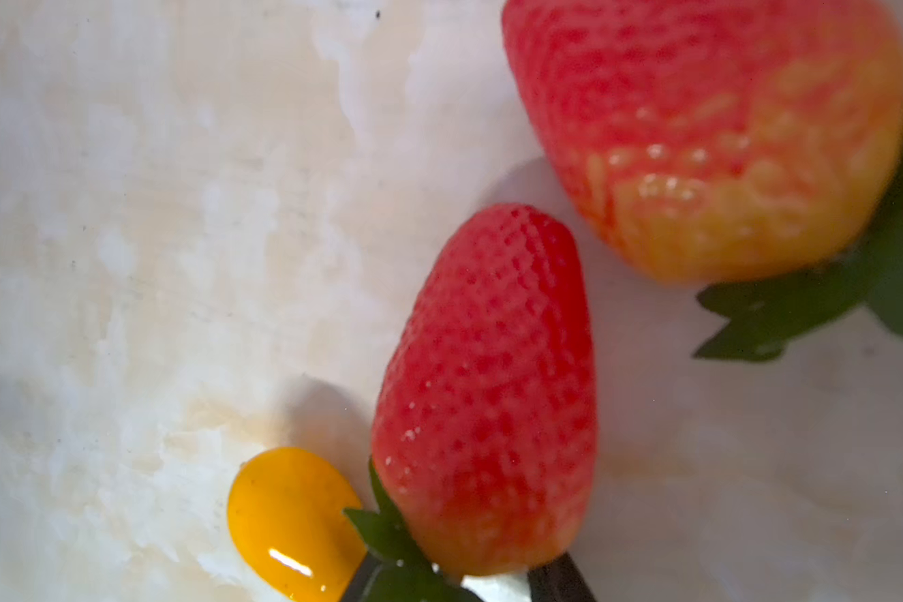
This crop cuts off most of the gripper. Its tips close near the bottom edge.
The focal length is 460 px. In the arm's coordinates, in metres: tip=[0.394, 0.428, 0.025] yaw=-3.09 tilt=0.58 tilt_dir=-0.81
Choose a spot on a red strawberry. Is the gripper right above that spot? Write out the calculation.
Red strawberry: pixel (710, 65)
Where the gripper would land: (468, 564)
Error right in the picture ≈ 0.041 m
Error up in the picture ≈ 0.080 m
Picture right, in the arm's axes = (cos(yaw), sin(yaw)) = (cos(-3.09), sin(-3.09)) = (-0.999, -0.052)
Picture up, in the arm's axes = (-sin(yaw), cos(yaw)) = (0.052, -0.999)
Move = error right × picture right + error up × picture up = 0.041 × (-0.999, -0.052) + 0.080 × (0.052, -0.999) = (-0.037, -0.082) m
Target = tip + move = (0.394, 0.428) + (-0.037, -0.082) = (0.357, 0.346) m
Length of the move = √((-0.037)² + (-0.082)²) = 0.090 m
Lined up (within 0.02 m)? 0.090 ≥ 0.02, so no
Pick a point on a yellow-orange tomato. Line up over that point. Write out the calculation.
Yellow-orange tomato: pixel (292, 530)
Where the gripper would land: (468, 564)
Error right in the picture ≈ -0.036 m
Error up in the picture ≈ 0.005 m
Picture right, in the arm's axes = (cos(yaw), sin(yaw)) = (cos(-3.09), sin(-3.09)) = (-0.999, -0.052)
Picture up, in the arm's axes = (-sin(yaw), cos(yaw)) = (0.052, -0.999)
Move = error right × picture right + error up × picture up = -0.036 × (-0.999, -0.052) + 0.005 × (0.052, -0.999) = (0.036, -0.003) m
Target = tip + move = (0.394, 0.428) + (0.036, -0.003) = (0.430, 0.425) m
Length of the move = √(0.036² + (-0.003)²) = 0.036 m
Lined up to begin with (within 0.02 m)? 0.036 ≥ 0.02, so no
